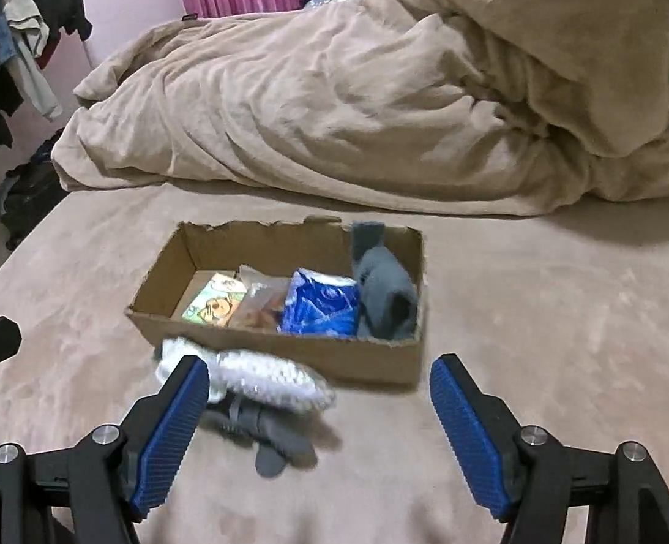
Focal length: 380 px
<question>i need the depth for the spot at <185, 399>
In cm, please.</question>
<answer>That's 9.5 cm.</answer>
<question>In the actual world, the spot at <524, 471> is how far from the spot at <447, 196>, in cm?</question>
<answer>About 40.2 cm.</answer>
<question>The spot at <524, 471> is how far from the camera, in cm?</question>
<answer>I'd estimate 6.8 cm.</answer>
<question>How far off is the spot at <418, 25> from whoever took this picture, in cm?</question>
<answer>Roughly 39.2 cm from the viewpoint.</answer>
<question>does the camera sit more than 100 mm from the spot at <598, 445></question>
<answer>Yes.</answer>
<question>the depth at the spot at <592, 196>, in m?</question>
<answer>Its depth is about 0.439 m.</answer>
